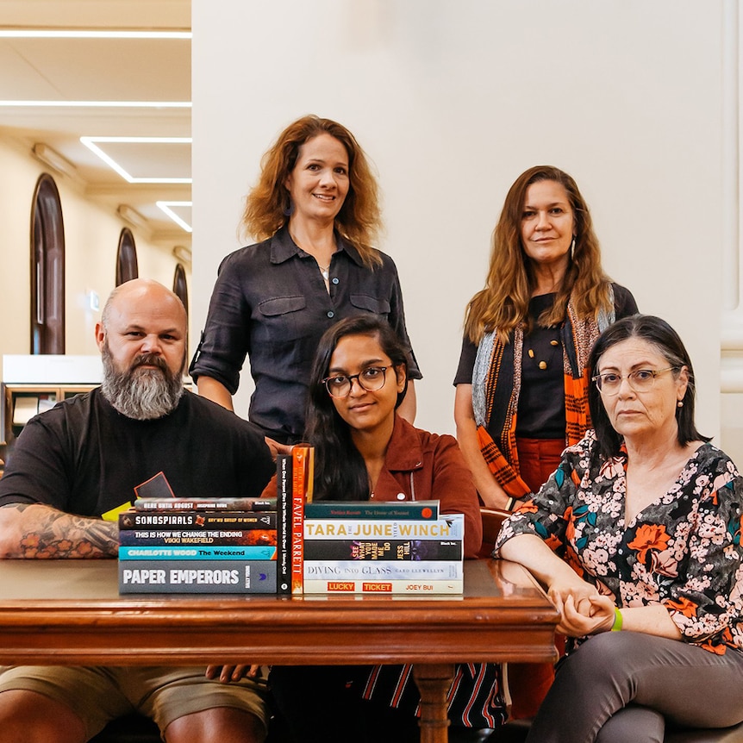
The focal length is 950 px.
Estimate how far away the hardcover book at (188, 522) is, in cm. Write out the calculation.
Opposite edges: (118, 520), (276, 520)
True size ≈ 24.7 cm
Apparent size = 276 - 118 = 158 px
Distance = focal length × true size / apparent size = 950 × 24.7 / 158 = 148.5 cm
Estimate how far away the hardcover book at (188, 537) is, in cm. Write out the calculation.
Opposite edges: (118, 537), (276, 537)
True size ≈ 24.6 cm
Apparent size = 276 - 118 = 158 px
Distance = focal length × true size / apparent size = 950 × 24.6 / 158 = 147.9 cm
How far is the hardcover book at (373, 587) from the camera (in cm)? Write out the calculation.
Opposite edges: (304, 587), (463, 587)
True size ≈ 24.5 cm
Apparent size = 463 - 304 = 159 px
Distance = focal length × true size / apparent size = 950 × 24.5 / 159 = 146.4 cm
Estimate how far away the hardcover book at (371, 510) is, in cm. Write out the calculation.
Opposite edges: (304, 511), (438, 511)
True size ≈ 20.8 cm
Apparent size = 438 - 304 = 134 px
Distance = focal length × true size / apparent size = 950 × 20.8 / 134 = 147.5 cm
